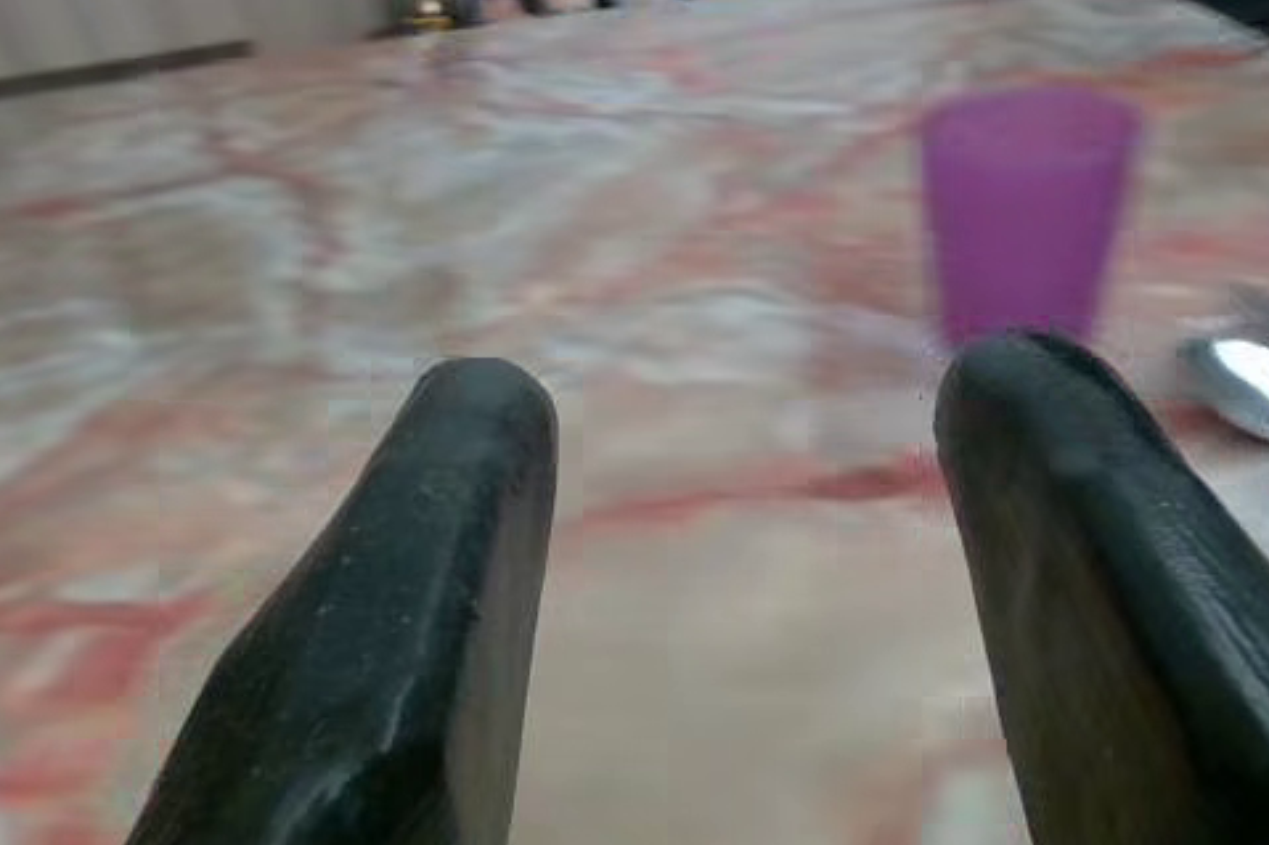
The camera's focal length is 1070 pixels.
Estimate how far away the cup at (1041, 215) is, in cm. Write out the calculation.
Physical span ~ 6.0 cm
Edge pixels: (928, 215), (1119, 215)
Span in pixels = 1119 - 928 = 191 px
Depth = focal length * physical span / span in pixels = 1070 * 6.0 / 191 = 33.6 cm
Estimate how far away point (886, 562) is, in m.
0.301
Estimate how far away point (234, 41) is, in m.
1.075
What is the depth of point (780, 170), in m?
0.575
